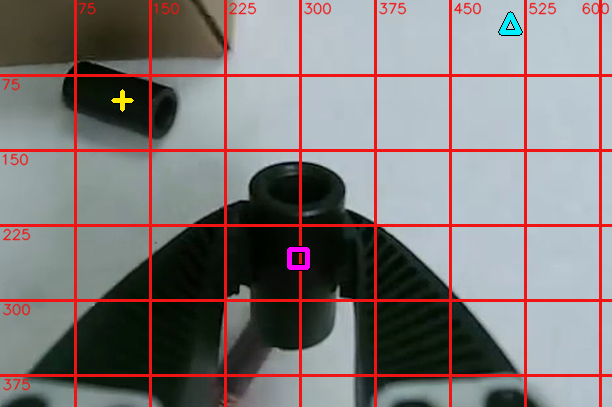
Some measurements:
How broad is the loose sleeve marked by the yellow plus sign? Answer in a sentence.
My estimate is 1.7 centimeters.
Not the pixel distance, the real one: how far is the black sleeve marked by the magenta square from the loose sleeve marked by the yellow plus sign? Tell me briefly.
Estimated: 9.7 centimeters.
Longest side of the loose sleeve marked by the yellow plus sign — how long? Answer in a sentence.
I'd say 3.9 centimeters.
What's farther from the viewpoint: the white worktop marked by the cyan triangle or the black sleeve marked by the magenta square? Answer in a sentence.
The white worktop is further.
